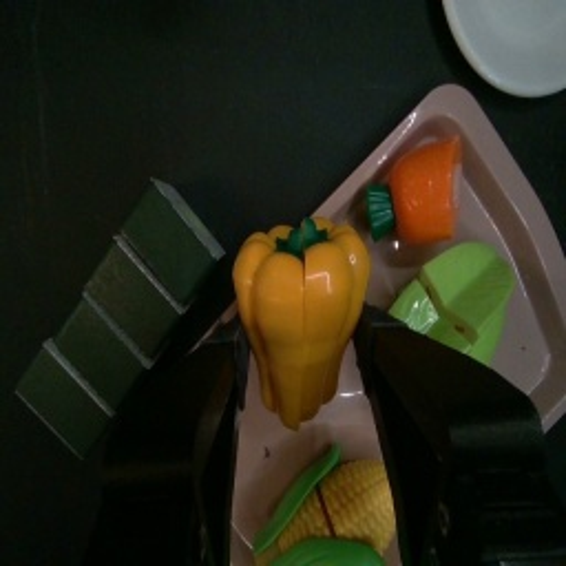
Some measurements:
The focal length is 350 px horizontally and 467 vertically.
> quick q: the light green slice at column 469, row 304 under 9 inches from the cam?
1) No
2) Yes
2
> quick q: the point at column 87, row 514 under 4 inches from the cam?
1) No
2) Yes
1
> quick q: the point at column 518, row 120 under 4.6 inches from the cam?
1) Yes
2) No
2
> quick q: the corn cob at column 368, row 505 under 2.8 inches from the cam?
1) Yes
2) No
2
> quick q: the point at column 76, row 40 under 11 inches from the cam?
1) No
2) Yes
2
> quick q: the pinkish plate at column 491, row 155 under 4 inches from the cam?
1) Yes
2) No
2
